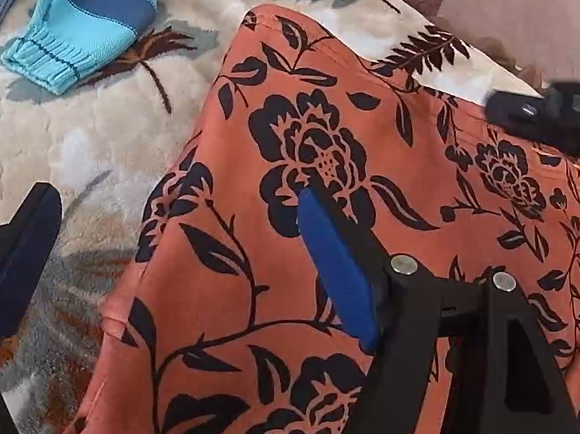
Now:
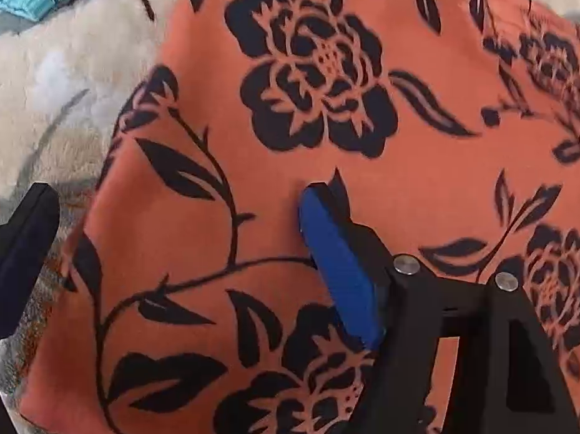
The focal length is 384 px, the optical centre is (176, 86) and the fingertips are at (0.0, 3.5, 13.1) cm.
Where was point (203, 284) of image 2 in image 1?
[231, 340]
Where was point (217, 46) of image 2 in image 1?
[242, 150]
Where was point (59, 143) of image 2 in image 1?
[84, 217]
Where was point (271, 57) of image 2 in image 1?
[284, 162]
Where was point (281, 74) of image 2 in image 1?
[290, 176]
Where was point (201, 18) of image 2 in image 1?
[231, 124]
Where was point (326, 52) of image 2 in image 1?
[325, 159]
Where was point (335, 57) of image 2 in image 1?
[331, 164]
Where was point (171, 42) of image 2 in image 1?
[207, 143]
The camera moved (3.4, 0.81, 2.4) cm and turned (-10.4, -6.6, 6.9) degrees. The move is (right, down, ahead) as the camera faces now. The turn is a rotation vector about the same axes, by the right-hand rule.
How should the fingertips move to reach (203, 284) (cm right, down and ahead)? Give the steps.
Match in image 1: (231, 340)
Lens distortion: too large to triangulate
Depth ≈ 9.7 cm
Right of the camera ≈ 0.7 cm
Down from the camera ≈ 5.5 cm
From the fingertips = (right, down, depth) − fingertips = (0.7, 5.5, 9.7) − (0.0, 3.5, 13.1) = (0.7, 2.0, -3.4) cm
Would closing now pinch that exact spot? maybe
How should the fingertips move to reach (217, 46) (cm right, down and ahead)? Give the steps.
Match in image 1: (242, 150)
Lens distortion: small
Without the rotation = (242, 150) rotated by (10.4, 6.6, -6.9) degrees = (291, 69)
Parallax in x = 291 − 217 = 74 px
Pixels from centre = 291 − 176 = 115 px
Depth = (focal length × move right − pixels from centre × move ahead) ÷ parallax = (384 × 3.4 − 115 × 2.4) ÷ 74 = (1305.6 − 276) ÷ 74 = 1029.6 ÷ 74 = 13.9 cm
Right of the camera = (x − centre x) × depth ÷ focal length = (217 − 176) × 13.9 ÷ 384 = 1.5 cm
Down from the camera = (y − centre y) × depth ÷ focal length = (46 − 86) × 13.9 ÷ 384 = -1.4 cm
From the fingertips = (right, down, depth) − fingertips = (1.5, -1.4, 13.9) − (0.0, 3.5, 13.1) = (1.5, -4.9, 0.8) cm
Would closing now pinch that exact spot? no
